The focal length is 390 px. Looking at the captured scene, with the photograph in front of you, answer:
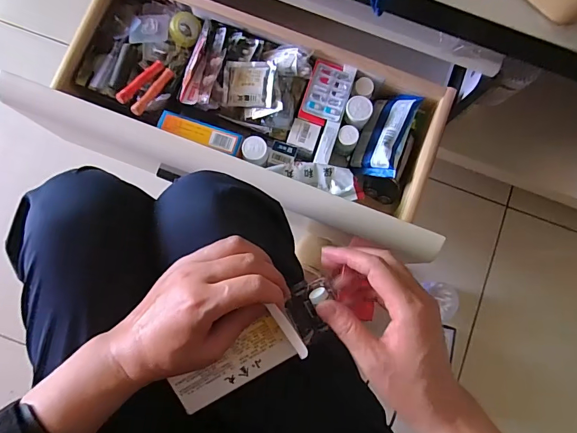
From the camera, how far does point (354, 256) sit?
0.30 metres

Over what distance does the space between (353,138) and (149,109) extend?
29.6 cm

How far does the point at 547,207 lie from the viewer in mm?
958

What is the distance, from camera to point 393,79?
1.950 ft

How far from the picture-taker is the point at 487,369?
1.13 meters

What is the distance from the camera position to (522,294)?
1.07m

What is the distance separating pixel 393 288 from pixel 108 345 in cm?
21.4

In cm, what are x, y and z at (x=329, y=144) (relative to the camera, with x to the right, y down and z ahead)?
(5.9, -10.4, 57.0)

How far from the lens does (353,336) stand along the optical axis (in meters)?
0.29

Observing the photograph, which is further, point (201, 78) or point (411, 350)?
point (201, 78)

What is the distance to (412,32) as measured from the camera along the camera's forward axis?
524mm

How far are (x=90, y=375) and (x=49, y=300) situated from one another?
7.9 centimetres

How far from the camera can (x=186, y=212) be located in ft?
1.16

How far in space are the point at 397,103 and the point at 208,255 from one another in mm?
416

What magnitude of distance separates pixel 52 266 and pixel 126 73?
36.9 centimetres

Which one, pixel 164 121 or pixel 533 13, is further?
pixel 164 121

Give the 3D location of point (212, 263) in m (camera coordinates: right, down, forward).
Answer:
(-0.057, 0.035, 0.293)

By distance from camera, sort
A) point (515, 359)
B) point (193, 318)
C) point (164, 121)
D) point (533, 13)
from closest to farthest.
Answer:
point (193, 318) < point (533, 13) < point (164, 121) < point (515, 359)

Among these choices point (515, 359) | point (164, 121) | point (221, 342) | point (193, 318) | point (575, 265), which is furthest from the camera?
point (515, 359)

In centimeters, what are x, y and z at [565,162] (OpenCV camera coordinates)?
(62.6, -12.1, 88.9)

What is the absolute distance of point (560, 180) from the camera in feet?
3.00

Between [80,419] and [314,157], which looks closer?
[80,419]

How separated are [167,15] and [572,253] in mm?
1022
